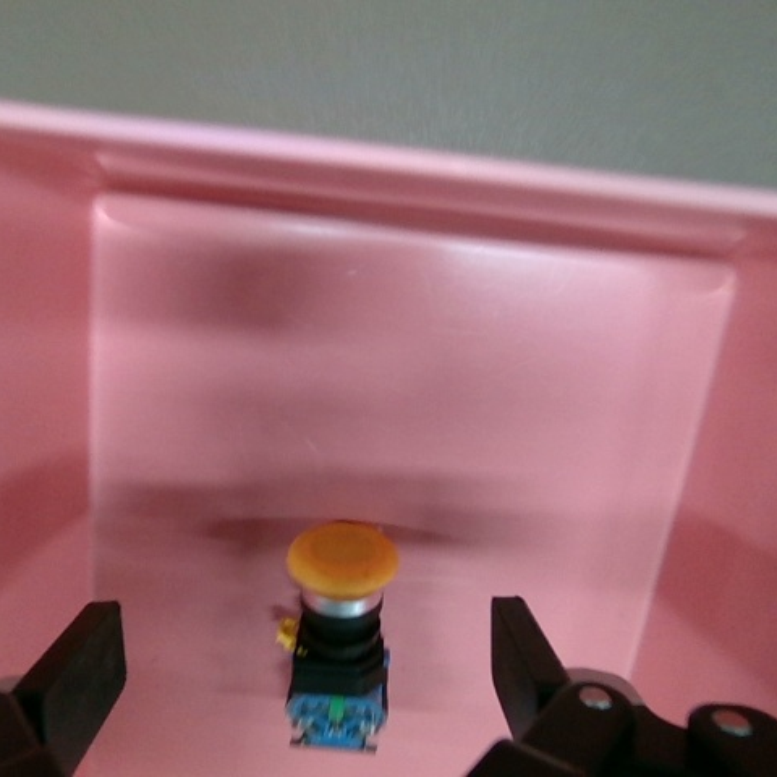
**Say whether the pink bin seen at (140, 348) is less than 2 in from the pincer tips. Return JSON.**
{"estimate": false}

